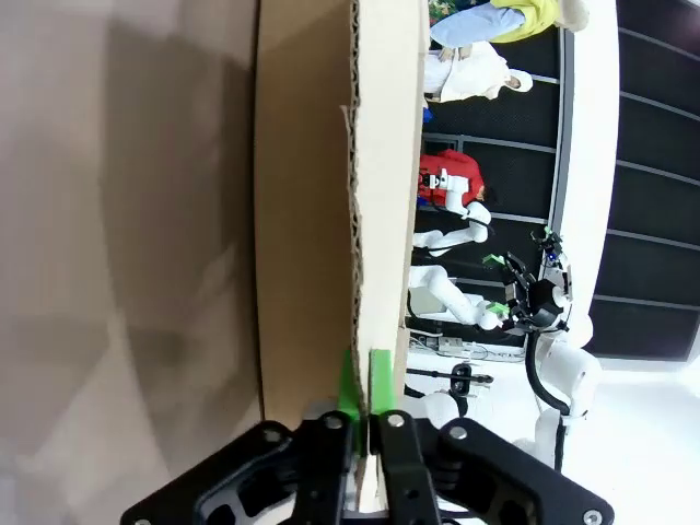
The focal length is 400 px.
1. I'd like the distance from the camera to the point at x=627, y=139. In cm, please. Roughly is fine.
~362 cm.
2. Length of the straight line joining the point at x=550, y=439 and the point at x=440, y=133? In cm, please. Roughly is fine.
~409 cm.
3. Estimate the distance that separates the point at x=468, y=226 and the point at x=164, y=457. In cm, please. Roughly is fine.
~299 cm.
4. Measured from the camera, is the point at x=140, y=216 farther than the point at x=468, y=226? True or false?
False.
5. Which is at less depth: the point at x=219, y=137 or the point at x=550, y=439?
The point at x=219, y=137.
